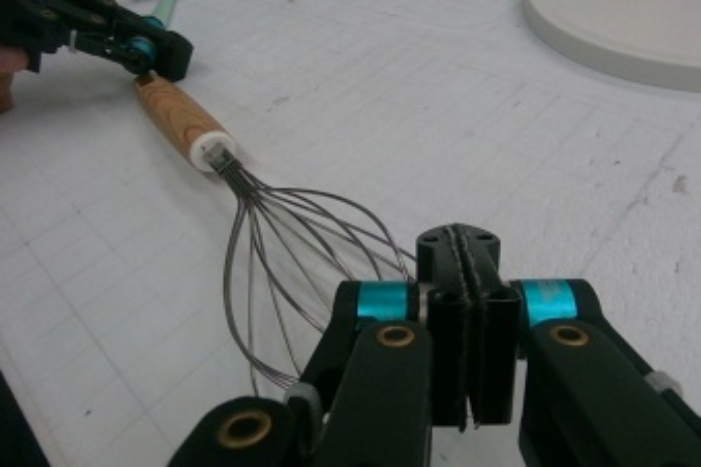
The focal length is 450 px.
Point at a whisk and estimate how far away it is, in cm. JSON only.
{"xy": [309, 242], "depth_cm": 17.6}
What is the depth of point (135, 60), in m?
0.252
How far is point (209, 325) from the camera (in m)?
0.156
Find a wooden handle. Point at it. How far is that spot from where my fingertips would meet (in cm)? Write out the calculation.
Where the fingertips would meet: pixel (443, 272), depth ≈ 11.2 cm
Wooden handle: pixel (193, 129), depth ≈ 20.5 cm
Forward = object depth − fingertip depth = 20.5 − 11.2 = 9.3 cm
Right of the fingertips ≈ -10.7 cm
Down from the fingertips ≈ -6.0 cm
Total distance = √(forward² + right² + down²) = √(9.3² + (-10.7)² + (-6.0)²) = 15.4 cm
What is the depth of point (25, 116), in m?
0.273
